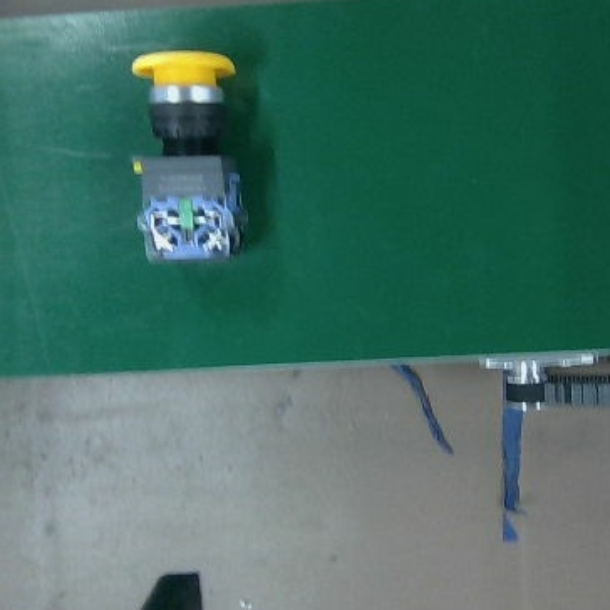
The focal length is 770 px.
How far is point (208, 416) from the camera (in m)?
0.408
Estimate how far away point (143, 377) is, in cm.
40.7
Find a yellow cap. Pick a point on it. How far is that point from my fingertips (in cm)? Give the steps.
Where the fingertips would meet: pixel (436, 592), depth ~ 16.0 cm
Yellow cap: pixel (178, 67), depth ~ 30.5 cm
Ahead = object depth - fingertip depth = 30.5 - 16.0 = 14.5 cm
Right of the fingertips ~ -9.1 cm
Down from the fingertips ~ -15.2 cm
Total distance = sqrt(ahead**2 + right**2 + down**2) = sqrt(14.5**2 + (-9.1)**2 + (-15.2)**2) = 22.9 cm
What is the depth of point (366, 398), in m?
0.403
